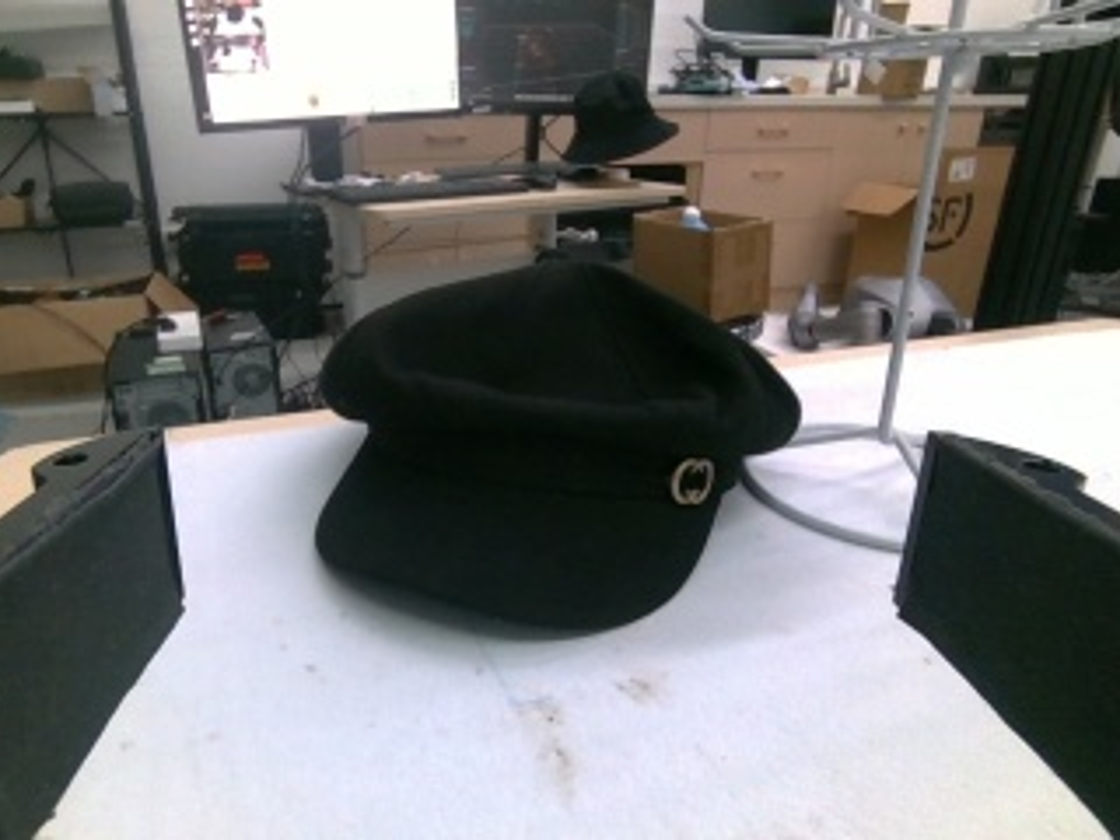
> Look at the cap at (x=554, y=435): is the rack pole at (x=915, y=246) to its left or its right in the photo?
right
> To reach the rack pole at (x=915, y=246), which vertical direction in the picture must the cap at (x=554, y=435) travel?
up
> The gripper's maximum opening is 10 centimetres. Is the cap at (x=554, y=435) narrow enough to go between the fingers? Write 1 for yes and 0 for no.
0
